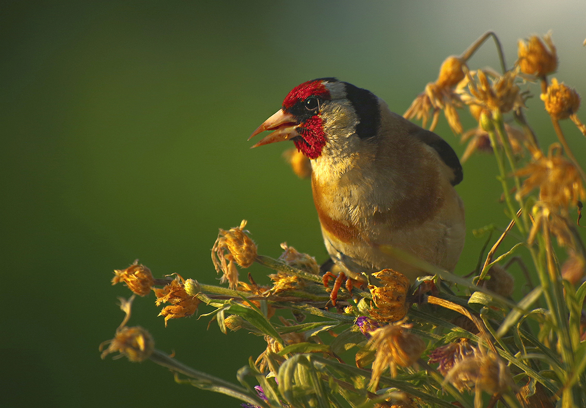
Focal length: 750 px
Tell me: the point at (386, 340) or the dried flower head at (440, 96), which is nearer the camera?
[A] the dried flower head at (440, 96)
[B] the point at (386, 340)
B
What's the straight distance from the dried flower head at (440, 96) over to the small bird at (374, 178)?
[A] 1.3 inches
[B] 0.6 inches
A
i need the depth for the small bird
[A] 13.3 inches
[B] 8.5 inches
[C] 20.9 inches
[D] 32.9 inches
B
